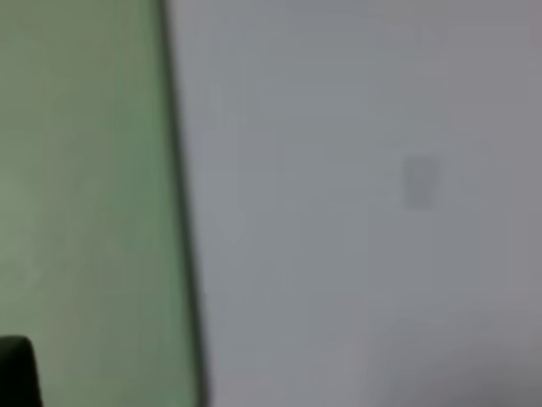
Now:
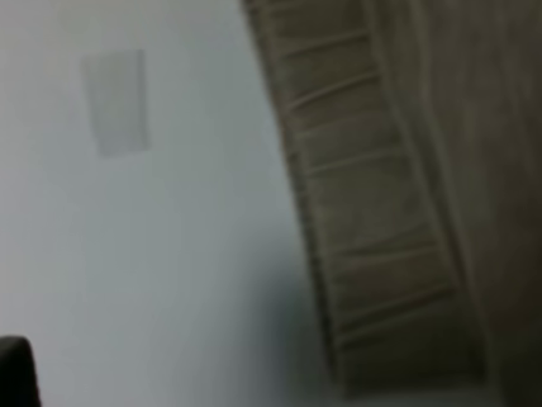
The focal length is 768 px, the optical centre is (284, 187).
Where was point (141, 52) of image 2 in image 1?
out of view
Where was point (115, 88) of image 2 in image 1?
out of view
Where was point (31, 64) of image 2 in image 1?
out of view
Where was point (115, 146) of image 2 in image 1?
out of view
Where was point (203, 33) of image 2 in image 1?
out of view
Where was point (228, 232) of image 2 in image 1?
out of view
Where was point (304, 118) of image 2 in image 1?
out of view
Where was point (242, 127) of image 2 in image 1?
out of view
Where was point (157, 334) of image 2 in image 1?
out of view
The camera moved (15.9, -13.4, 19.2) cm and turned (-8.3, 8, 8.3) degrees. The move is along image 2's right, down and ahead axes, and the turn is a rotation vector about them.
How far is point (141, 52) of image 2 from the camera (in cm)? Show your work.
In image 1: out of view, so can't triangulate
Depth ≈ 22.0 cm
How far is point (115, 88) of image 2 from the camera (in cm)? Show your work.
In image 1: out of view, so can't triangulate
Depth ≈ 21.8 cm
